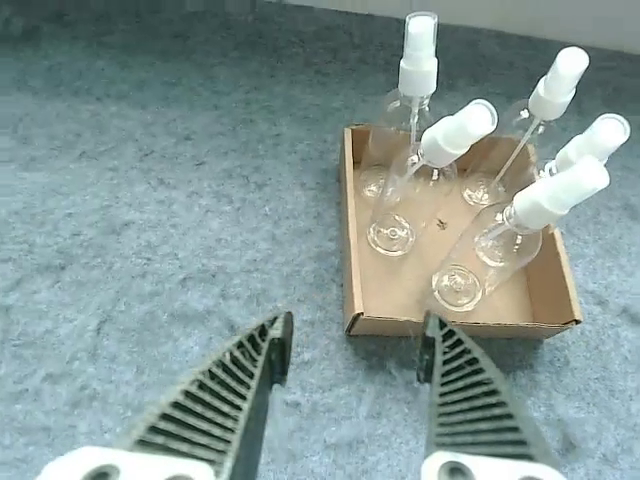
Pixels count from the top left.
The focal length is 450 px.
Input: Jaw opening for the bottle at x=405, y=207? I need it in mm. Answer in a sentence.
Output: From the image, the width of the bottle at x=405, y=207 is estimated at 38mm.
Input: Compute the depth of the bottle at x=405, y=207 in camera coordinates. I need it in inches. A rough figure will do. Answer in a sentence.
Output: The estimated depth of the bottle at x=405, y=207 from the camera is 12in.
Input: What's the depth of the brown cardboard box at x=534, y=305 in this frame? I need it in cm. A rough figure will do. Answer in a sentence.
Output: Measured from the camera, the brown cardboard box at x=534, y=305 is 34cm away.
